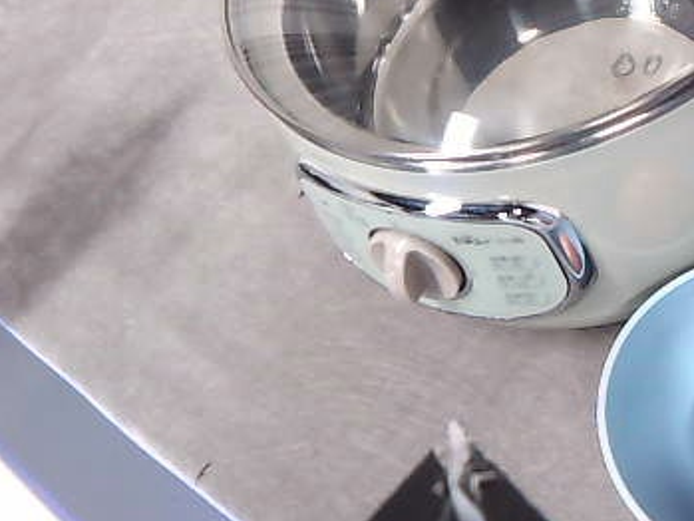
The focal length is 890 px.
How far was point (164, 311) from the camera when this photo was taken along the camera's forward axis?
50.1 centimetres

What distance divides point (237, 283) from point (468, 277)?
18.8 cm

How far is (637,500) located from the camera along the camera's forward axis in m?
0.295

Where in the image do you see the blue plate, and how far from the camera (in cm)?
[679, 460], 32.7 cm

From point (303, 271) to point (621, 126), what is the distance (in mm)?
234

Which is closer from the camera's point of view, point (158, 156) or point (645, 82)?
point (645, 82)

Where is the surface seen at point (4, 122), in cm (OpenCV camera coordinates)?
(-23.0, -9.3, 65.2)

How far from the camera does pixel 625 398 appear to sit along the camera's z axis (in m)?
0.323

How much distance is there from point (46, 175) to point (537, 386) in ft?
1.196

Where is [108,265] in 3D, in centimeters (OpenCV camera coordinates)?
(-13.5, 0.3, 53.6)

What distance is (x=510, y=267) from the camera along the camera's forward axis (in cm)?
31.8

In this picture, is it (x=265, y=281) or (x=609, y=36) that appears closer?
(x=609, y=36)

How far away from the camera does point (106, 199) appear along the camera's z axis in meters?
0.567

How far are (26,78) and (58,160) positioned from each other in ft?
0.321

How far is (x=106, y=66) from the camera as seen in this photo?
0.638m

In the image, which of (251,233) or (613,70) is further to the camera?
(251,233)

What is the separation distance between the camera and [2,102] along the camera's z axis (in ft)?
2.180

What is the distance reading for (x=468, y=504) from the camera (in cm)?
10.8
